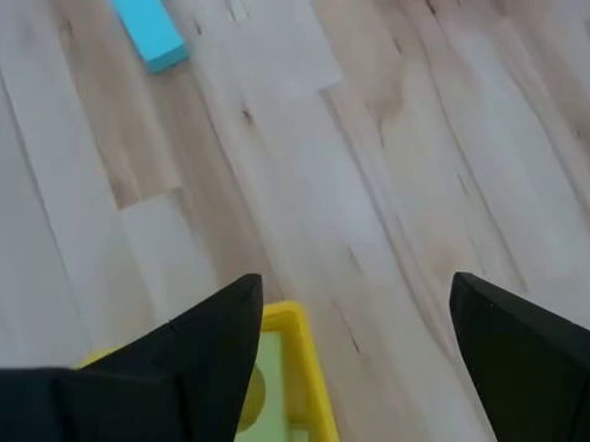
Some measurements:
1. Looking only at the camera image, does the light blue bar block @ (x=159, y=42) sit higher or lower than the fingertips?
higher
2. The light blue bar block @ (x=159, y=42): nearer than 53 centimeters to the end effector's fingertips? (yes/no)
yes
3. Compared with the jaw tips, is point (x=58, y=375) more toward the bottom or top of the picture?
bottom
